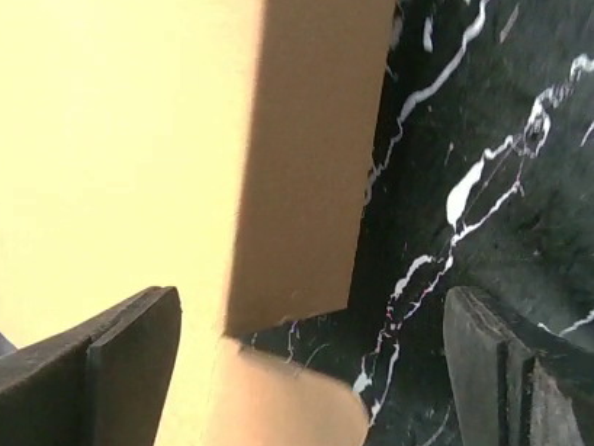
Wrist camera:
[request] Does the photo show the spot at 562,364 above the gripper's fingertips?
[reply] no
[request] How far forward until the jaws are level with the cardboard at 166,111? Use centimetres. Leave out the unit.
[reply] 7.2
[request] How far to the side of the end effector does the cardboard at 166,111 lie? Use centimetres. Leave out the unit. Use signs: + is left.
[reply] 4.9
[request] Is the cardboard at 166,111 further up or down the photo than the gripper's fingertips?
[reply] up
